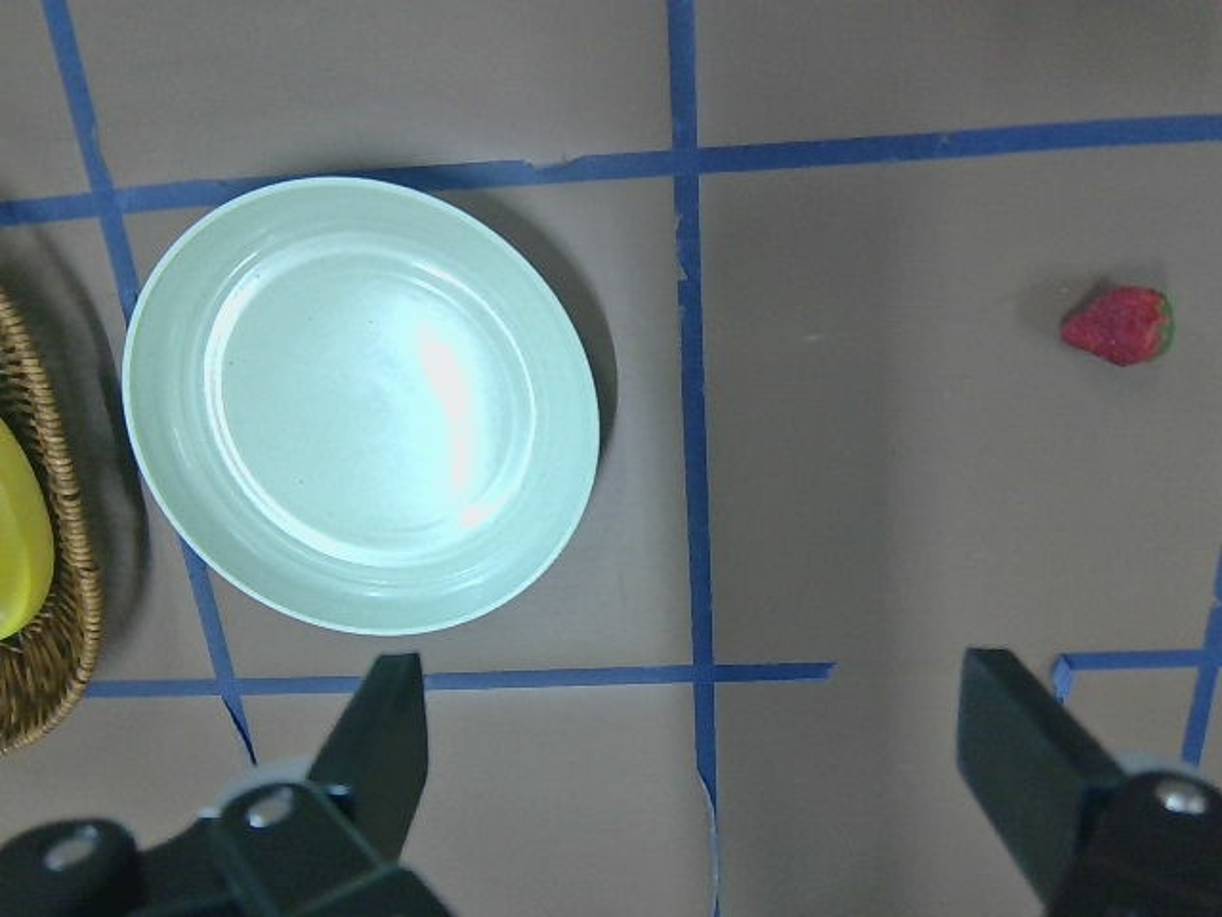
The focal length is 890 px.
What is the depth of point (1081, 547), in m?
0.40
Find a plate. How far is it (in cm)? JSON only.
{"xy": [358, 386], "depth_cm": 38.1}
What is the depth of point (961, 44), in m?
0.33
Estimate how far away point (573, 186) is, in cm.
35.4
